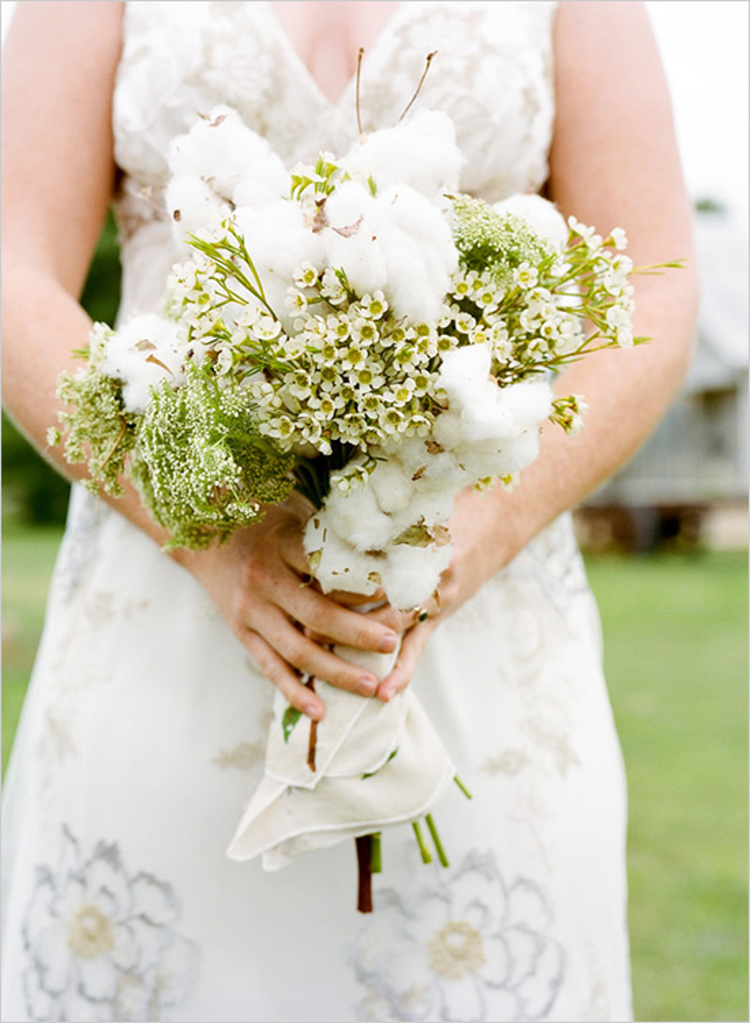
**camera to the spot at (x=551, y=617) longer than camera to the white cotton fiber at (x=392, y=247)? Return a boolean.**
True

**depth of the spot at (x=569, y=646)
Report lengths in metres.**
1.54

**Need depth of the green queen anne's lace at (x=206, y=462) from the camera. Report lengths in metres.**
1.13

**Kindly provide the distance between the white cotton fiber at (x=392, y=247) and the spot at (x=569, y=646). Report lengths in metres.**
0.50

**How far is the bridal bouquet at (x=342, y=407) located from the green queen anne's lace at (x=206, y=462)? Report lengths in metres.**
0.10

**The spot at (x=228, y=139) vs the spot at (x=108, y=841), which is nearer the lens?**
spot at (x=228, y=139)

**How far into the scene is the bridal bouquet, counting from the camera? Report lengths in metres.**
1.16

